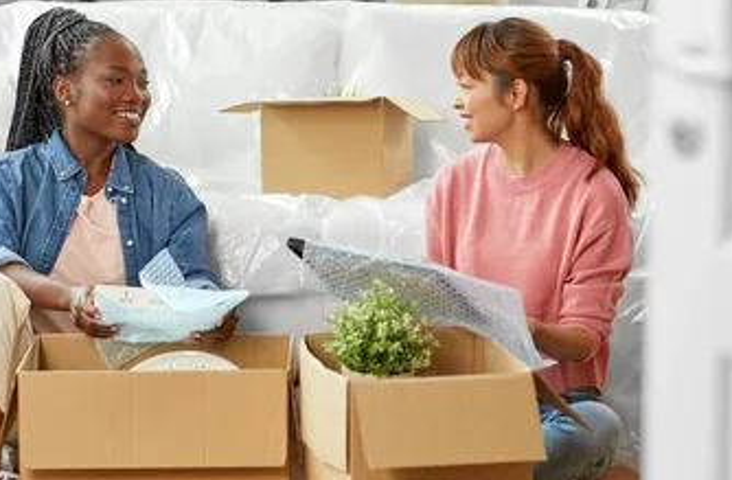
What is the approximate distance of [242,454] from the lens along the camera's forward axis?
3.21 m

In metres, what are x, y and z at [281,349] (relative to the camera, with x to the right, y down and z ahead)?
(-0.13, 0.17, 3.49)

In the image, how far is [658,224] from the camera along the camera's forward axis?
96.3 inches

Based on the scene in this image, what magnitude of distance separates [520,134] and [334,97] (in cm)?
69

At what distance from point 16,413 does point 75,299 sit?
21 cm

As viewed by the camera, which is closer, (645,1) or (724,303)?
(724,303)

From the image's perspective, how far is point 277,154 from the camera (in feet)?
13.4

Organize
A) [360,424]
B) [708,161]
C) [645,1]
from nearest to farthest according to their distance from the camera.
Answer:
[708,161]
[360,424]
[645,1]

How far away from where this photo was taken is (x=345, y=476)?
10.1ft

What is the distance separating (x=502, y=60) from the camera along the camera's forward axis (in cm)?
350

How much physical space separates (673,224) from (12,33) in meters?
2.33

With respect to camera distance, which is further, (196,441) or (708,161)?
(196,441)

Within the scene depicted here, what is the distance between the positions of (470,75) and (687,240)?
115 centimetres

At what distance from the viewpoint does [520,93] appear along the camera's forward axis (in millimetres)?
3494

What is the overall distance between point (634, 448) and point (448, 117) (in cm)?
82

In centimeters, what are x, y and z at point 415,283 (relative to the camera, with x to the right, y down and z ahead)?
(7, 6, 319)

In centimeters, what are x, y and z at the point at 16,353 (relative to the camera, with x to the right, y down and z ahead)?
(-55, 18, 348)

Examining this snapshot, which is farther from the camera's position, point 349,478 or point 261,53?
point 261,53

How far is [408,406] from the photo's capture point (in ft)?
9.84

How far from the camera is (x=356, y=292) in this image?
10.7ft

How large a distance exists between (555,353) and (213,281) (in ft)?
2.21

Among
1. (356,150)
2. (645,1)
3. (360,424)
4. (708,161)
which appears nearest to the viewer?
(708,161)

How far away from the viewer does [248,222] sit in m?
3.84
